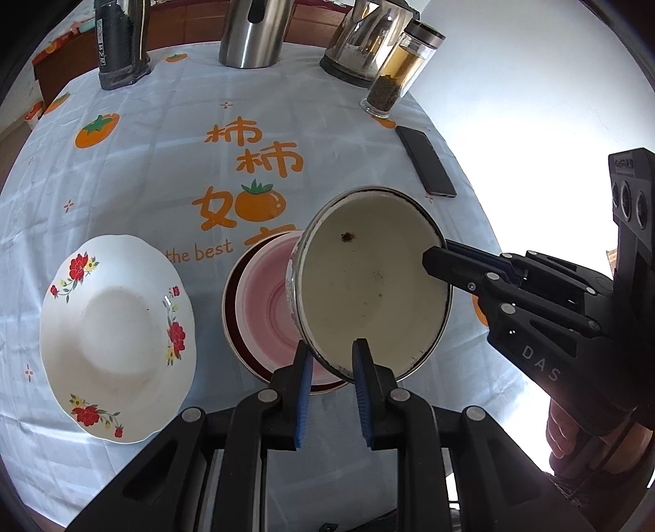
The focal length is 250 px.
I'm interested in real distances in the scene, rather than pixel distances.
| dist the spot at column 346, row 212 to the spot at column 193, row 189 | 20.3 cm |
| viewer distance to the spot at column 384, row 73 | 32.6 cm |
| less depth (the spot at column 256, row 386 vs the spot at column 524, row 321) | The spot at column 524, row 321 |
